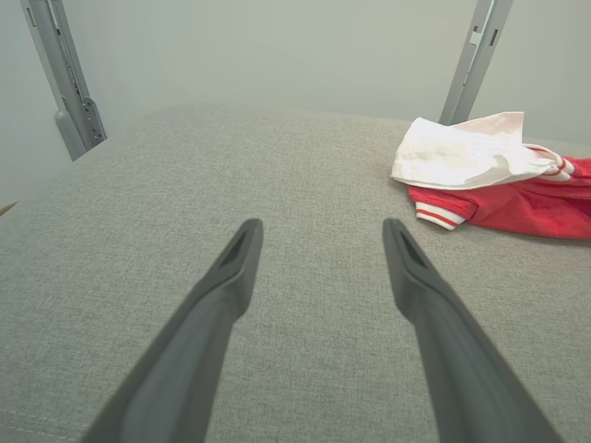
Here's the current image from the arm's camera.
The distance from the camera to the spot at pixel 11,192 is 605 millimeters.
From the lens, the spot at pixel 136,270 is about 226 millimeters away.
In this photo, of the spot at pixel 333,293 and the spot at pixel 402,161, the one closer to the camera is the spot at pixel 333,293.
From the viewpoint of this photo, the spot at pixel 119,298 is 210 millimeters away.
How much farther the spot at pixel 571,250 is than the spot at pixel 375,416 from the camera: 77 millimeters.
